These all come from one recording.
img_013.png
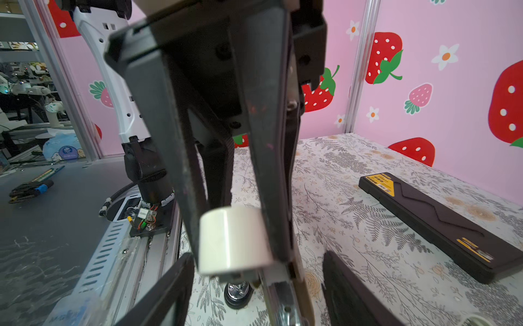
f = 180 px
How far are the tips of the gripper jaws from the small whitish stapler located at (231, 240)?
5.3 cm
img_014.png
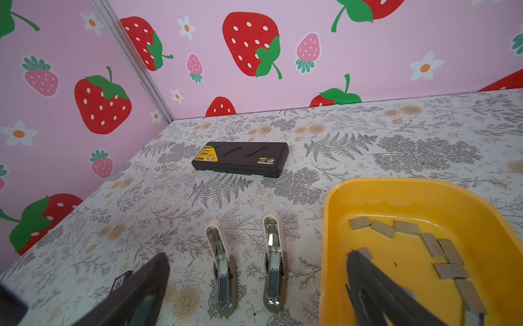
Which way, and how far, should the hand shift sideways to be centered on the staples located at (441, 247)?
22.4 cm right
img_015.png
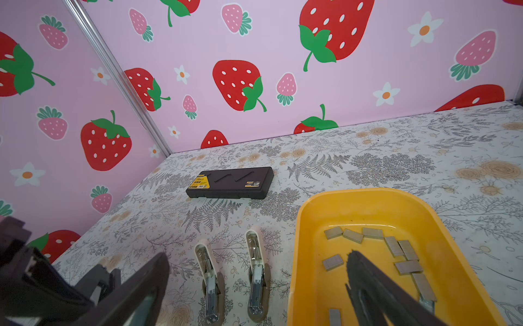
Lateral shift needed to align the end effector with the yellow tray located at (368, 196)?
16.8 cm right
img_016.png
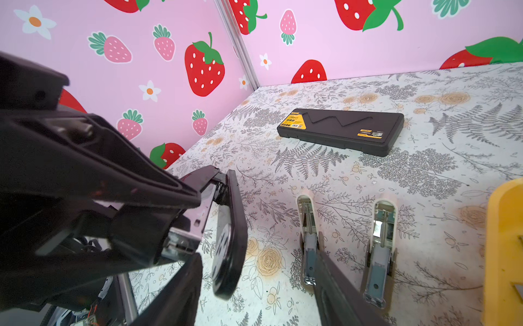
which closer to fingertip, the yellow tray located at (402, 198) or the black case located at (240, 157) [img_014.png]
the yellow tray
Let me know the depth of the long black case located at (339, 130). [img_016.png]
36.7 cm
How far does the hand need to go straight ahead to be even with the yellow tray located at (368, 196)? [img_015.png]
15.9 cm
